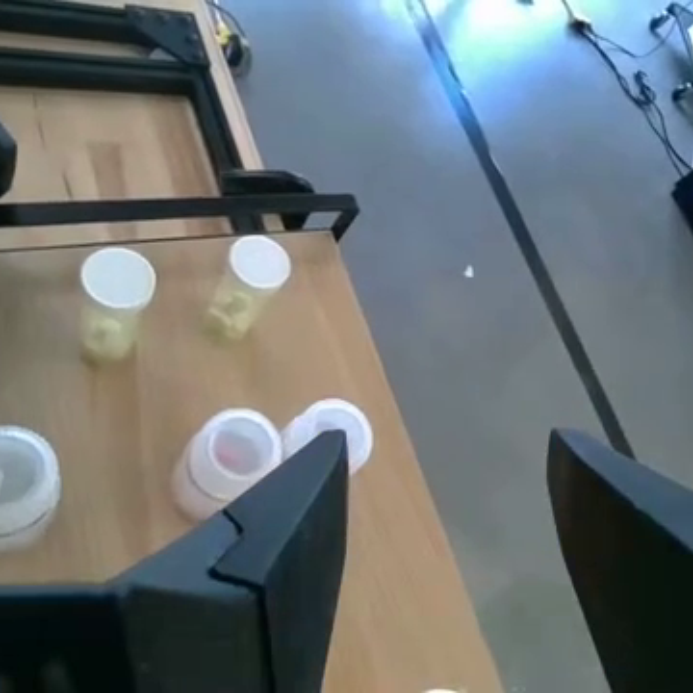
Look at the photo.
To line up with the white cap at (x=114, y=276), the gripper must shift left.
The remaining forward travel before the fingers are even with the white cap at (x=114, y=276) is 13.4 cm.
